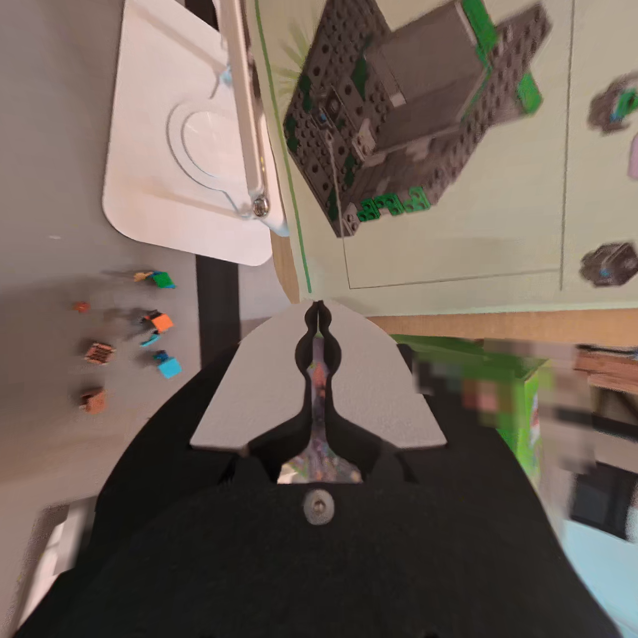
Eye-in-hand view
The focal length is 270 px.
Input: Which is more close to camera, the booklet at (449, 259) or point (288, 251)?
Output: booklet at (449, 259)
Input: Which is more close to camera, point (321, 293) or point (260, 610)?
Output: point (260, 610)
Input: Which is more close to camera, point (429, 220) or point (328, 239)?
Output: point (429, 220)
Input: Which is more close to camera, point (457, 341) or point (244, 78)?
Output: point (244, 78)
